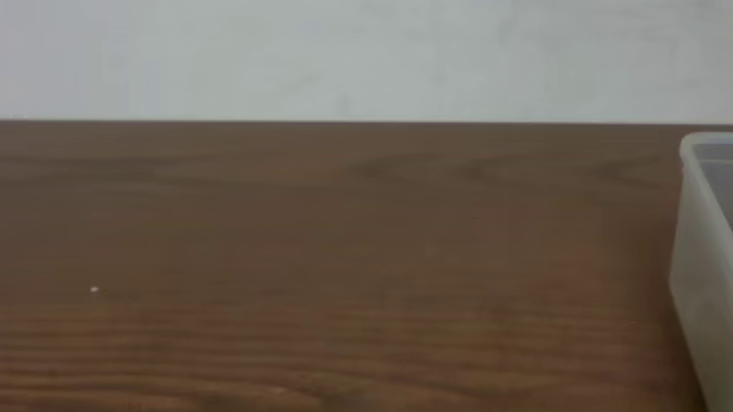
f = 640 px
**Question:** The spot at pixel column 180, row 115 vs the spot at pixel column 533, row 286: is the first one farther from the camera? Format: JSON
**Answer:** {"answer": true}

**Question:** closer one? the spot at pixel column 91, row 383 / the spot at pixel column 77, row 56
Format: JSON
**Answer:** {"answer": "spot at pixel column 91, row 383"}

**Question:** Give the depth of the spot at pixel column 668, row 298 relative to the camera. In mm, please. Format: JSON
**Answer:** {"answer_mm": 373}

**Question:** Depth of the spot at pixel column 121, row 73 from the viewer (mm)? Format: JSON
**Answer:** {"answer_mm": 620}

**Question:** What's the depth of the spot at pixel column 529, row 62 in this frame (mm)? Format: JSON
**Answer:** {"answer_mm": 574}

